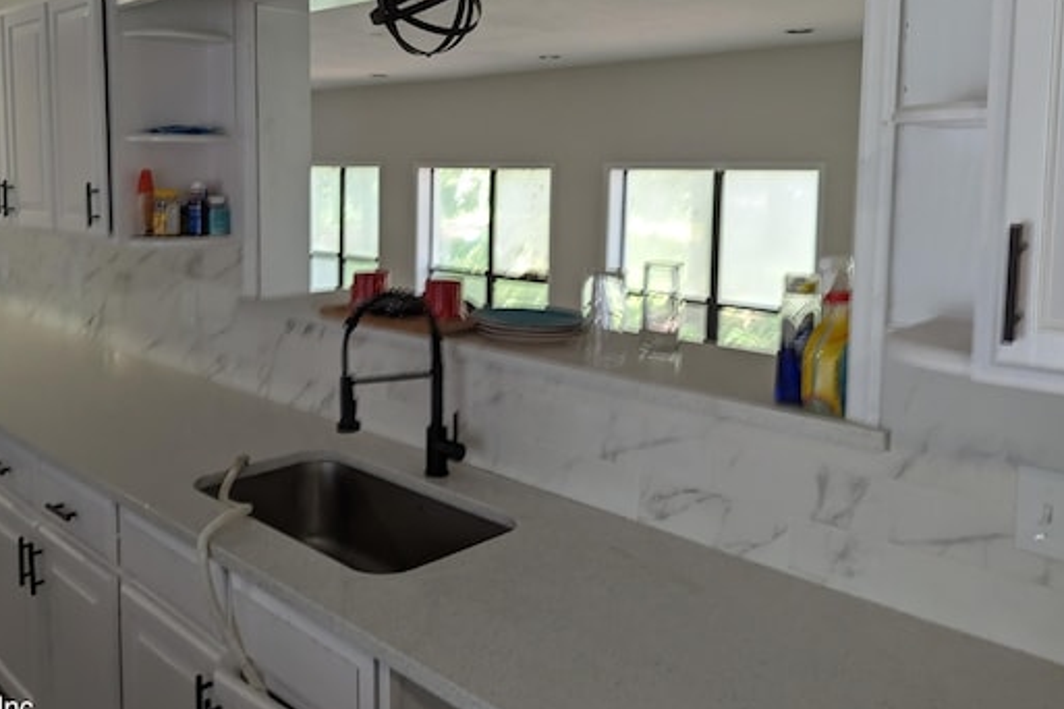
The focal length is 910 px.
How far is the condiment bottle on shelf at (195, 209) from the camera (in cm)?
271.3
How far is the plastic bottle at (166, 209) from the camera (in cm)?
268.9
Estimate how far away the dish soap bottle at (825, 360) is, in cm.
149.9
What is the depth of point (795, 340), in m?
1.57
